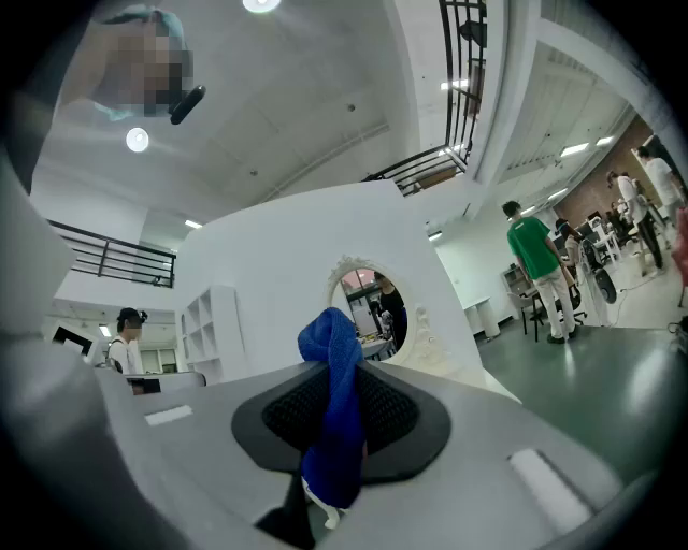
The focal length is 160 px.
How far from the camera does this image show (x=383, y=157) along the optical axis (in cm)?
423.6

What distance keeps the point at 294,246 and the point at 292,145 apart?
12.920 ft

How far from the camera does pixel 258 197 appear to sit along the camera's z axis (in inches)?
173.13

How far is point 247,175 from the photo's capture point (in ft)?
11.943

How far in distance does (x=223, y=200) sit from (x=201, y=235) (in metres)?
2.793

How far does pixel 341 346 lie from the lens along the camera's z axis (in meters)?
0.101

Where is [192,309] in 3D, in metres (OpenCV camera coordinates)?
(-1.629, 0.334, 1.385)

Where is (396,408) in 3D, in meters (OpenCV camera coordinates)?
(0.025, 0.062, 0.063)

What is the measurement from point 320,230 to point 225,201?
4793mm

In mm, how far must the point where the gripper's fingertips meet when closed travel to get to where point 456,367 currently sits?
875

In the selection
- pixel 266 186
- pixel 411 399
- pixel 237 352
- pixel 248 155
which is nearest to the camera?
pixel 411 399

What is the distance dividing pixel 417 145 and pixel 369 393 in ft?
17.213

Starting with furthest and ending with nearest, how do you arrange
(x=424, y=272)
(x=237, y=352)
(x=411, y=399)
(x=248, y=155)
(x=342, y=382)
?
1. (x=248, y=155)
2. (x=237, y=352)
3. (x=424, y=272)
4. (x=342, y=382)
5. (x=411, y=399)

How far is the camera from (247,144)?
2.881 m

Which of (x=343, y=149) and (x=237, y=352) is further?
(x=343, y=149)

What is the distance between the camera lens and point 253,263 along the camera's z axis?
1388 millimetres

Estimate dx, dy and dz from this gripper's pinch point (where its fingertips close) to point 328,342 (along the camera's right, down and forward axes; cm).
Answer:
(-0.3, -0.9, 0.2)

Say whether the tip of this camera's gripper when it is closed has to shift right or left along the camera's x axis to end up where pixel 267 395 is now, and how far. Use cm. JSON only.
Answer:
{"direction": "left", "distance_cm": 2.5}

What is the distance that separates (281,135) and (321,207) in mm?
3685

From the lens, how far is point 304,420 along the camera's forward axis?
7.1 cm

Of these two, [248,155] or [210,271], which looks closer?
[210,271]

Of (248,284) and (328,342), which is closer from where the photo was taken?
(328,342)

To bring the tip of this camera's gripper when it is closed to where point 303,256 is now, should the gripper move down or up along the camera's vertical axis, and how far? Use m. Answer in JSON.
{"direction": "up", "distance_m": 0.222}

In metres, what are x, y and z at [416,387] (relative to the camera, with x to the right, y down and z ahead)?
(0.035, 0.051, 0.065)

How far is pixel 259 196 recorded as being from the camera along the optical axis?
439.1 centimetres

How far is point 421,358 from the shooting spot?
725mm

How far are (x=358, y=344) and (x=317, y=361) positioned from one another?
0.030m
